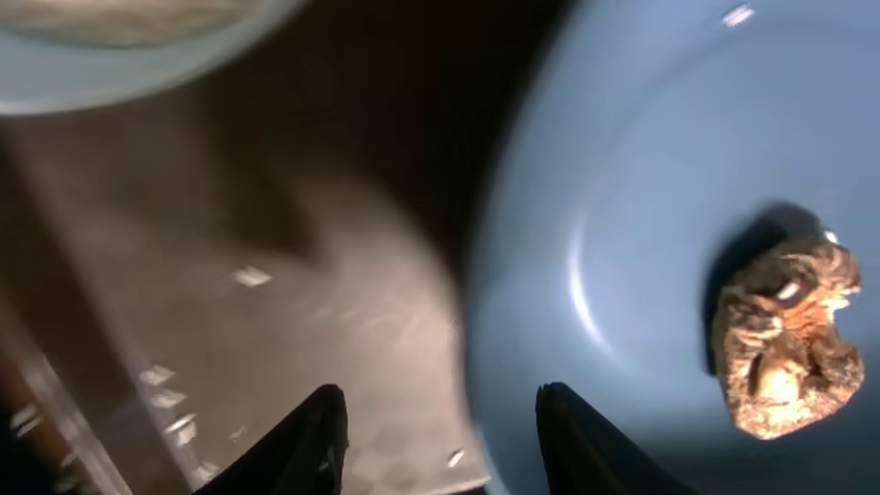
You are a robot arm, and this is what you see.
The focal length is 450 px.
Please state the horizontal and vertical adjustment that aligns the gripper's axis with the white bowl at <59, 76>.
Jog 3.3 in to the left and 2.5 in up.

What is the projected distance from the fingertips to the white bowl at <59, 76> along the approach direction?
1.4 in or so.

